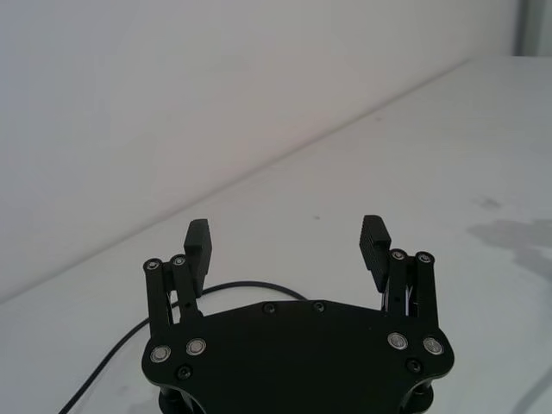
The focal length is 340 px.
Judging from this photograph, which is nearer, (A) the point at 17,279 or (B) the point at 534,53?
(A) the point at 17,279

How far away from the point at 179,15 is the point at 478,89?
1.686ft

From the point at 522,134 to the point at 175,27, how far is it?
0.470 metres

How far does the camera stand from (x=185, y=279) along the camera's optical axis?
140mm

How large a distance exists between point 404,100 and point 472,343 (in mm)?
515

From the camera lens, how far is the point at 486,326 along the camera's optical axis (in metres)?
0.250

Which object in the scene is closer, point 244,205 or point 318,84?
point 244,205

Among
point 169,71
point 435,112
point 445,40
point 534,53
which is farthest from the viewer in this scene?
point 534,53

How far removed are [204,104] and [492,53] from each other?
706 mm

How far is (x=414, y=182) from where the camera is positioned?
421mm

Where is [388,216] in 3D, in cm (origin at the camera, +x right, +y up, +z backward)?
(12.5, -0.6, -38.1)

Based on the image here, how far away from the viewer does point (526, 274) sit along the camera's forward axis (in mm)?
277

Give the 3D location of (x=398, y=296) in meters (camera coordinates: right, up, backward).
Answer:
(0.048, -0.033, -0.133)

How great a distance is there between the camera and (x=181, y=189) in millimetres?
516

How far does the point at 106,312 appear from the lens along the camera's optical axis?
37.2 cm

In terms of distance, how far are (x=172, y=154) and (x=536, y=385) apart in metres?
0.458

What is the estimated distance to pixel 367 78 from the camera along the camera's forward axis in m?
0.616

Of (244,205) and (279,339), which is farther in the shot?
(244,205)

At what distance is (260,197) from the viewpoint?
0.486 meters

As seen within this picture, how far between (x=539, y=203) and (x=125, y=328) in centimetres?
43.7

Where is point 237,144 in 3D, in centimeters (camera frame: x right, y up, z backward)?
(-6.1, 10.4, -53.5)

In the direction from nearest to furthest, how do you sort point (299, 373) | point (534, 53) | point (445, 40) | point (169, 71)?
1. point (299, 373)
2. point (169, 71)
3. point (445, 40)
4. point (534, 53)

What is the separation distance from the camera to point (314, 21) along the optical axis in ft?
1.693
